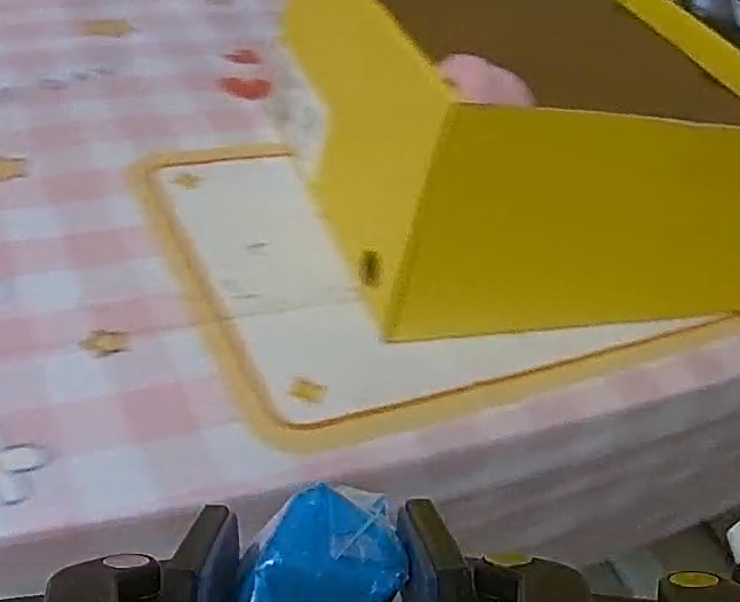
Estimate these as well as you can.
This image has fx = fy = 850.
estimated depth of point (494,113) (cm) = 30.4
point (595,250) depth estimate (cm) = 37.1
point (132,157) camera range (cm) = 44.1
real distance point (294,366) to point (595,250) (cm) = 14.2
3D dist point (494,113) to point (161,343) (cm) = 15.8
